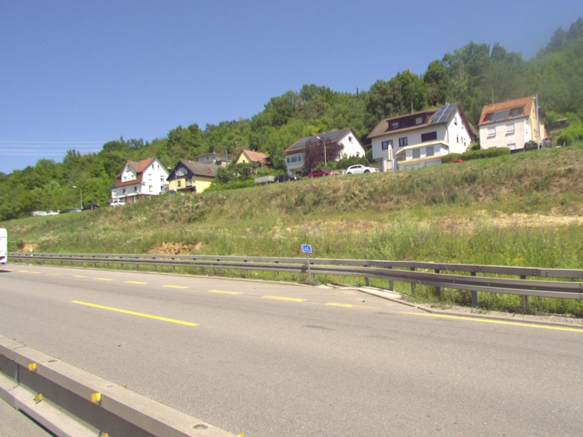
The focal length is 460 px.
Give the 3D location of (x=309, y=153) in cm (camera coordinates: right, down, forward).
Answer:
(302, -1017, 7533)

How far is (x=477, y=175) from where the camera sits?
4096 centimetres

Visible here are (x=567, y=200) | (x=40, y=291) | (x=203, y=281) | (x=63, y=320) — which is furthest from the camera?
(x=567, y=200)

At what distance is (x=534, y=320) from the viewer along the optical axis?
792cm

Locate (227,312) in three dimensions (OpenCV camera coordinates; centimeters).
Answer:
(-139, 199, 1022)

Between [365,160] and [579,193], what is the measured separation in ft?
130

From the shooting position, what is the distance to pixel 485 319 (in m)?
8.29

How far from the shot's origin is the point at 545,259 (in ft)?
47.2

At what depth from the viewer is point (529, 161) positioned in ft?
130

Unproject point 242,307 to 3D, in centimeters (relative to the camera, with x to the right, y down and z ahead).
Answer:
(-116, 206, 1113)

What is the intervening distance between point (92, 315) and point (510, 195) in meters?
35.3

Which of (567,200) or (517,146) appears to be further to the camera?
(517,146)

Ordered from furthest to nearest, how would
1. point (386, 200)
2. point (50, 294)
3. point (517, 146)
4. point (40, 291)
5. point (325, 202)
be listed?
1. point (517, 146)
2. point (325, 202)
3. point (386, 200)
4. point (40, 291)
5. point (50, 294)

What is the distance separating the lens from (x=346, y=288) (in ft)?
52.4

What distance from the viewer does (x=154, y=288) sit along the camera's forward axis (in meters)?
16.9

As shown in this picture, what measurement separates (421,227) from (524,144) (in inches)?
1748

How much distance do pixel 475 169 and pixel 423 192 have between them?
18.2ft

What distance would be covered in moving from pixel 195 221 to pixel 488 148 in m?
39.4

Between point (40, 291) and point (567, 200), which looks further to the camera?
point (567, 200)

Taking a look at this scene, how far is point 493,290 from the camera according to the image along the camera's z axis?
30.1 feet

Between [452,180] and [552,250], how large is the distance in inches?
1144

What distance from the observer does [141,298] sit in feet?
44.6

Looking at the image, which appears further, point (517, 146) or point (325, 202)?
point (517, 146)
